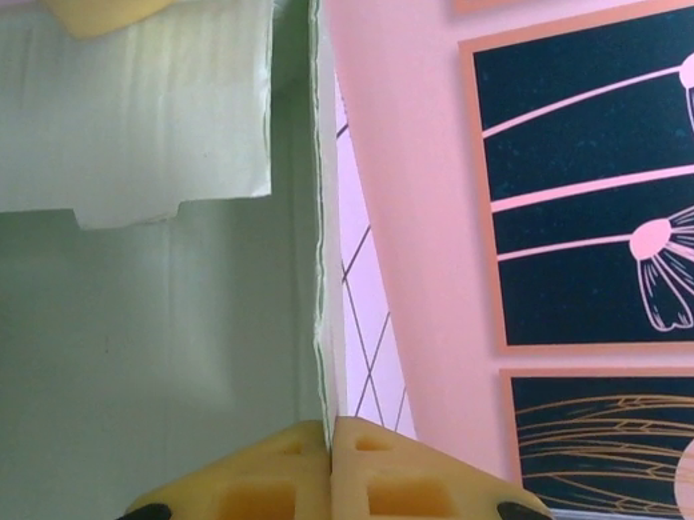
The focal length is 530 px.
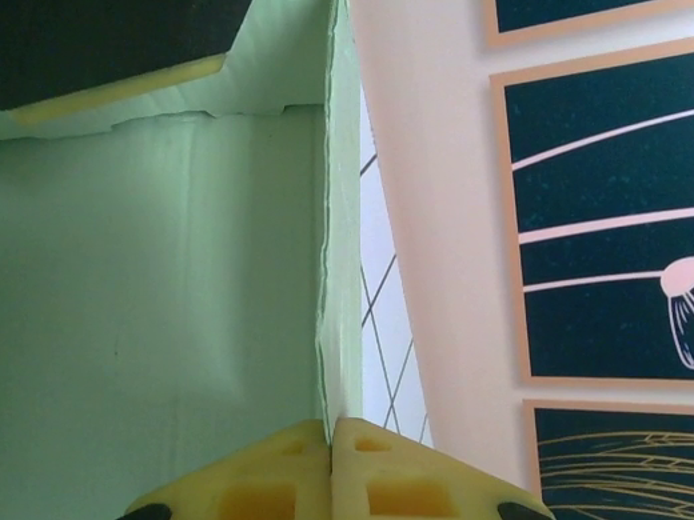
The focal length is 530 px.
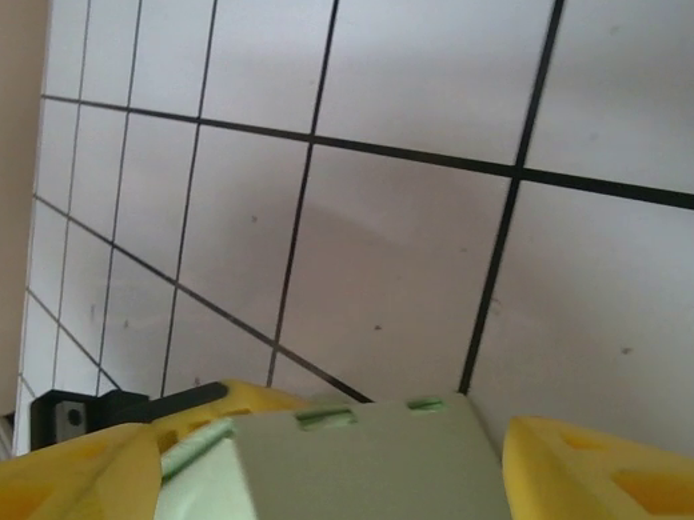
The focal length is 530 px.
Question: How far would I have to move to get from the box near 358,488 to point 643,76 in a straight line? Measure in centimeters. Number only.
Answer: 13.2

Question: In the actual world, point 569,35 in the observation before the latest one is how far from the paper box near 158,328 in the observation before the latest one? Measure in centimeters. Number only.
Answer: 41.5

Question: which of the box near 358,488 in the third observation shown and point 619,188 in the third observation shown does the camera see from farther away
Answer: point 619,188 in the third observation shown

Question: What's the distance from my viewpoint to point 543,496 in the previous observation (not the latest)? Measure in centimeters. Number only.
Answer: 65.0

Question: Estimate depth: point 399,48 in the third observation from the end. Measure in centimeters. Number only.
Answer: 46.4

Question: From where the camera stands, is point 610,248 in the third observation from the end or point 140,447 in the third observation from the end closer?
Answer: point 140,447 in the third observation from the end

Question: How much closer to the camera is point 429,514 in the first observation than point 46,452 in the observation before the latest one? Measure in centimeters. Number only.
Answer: 6.3

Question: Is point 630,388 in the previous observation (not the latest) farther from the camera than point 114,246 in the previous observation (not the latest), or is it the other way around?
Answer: point 630,388 in the previous observation (not the latest)

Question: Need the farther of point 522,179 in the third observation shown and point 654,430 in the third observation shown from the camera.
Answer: point 522,179 in the third observation shown

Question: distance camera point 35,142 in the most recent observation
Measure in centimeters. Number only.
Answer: 54.8

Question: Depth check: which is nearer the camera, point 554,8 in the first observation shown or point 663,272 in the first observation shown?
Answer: point 554,8 in the first observation shown

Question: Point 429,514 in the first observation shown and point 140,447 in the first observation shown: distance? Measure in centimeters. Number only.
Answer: 10.6

